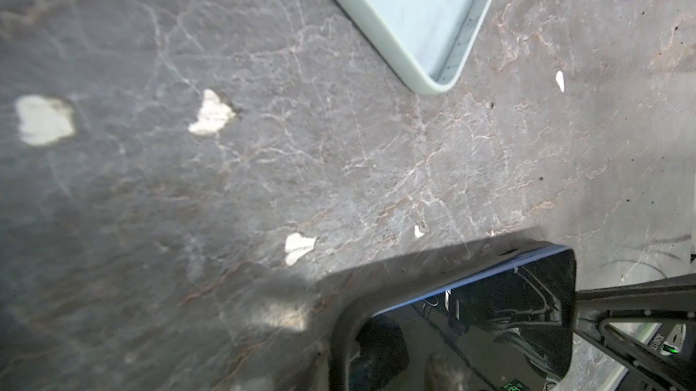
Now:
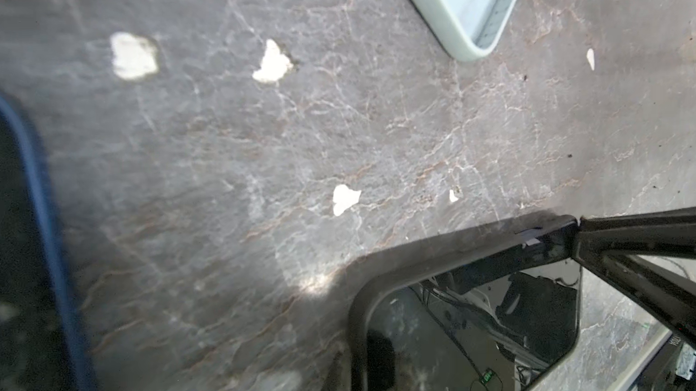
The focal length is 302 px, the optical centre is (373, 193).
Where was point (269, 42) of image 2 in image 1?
[207, 92]
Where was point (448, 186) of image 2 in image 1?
[413, 222]
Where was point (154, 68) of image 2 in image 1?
[69, 131]
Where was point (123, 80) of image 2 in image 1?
[32, 146]
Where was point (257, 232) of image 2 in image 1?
[198, 292]
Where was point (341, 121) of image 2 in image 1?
[292, 167]
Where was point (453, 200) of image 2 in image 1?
[418, 235]
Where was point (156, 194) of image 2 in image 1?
[75, 266]
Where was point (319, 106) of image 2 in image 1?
[266, 154]
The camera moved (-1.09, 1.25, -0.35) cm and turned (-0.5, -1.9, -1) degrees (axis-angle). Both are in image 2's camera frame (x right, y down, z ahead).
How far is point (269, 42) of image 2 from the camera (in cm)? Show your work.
Same point in image 1: (207, 92)
Lens distortion: small, but non-square pixels can throw off triangulation
Depth ≈ 8.0 cm
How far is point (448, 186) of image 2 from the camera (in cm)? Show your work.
Same point in image 1: (413, 222)
Lens distortion: small
Corrected for the turn = (413, 222) rotated by (0.5, 1.9, 1) degrees = (423, 220)
Disparity in y = 220 − 186 = 34 px
Pixels from centre = 220 − 193 = 27 px
Depth = (focal length × move down − pixels from centre × move ahead) / disparity = (302 × 1.25 − 27 × (-0.35)) / 34 = (377.5 − (-9.45)) / 34 = 386.95 / 34 = 11.4 cm
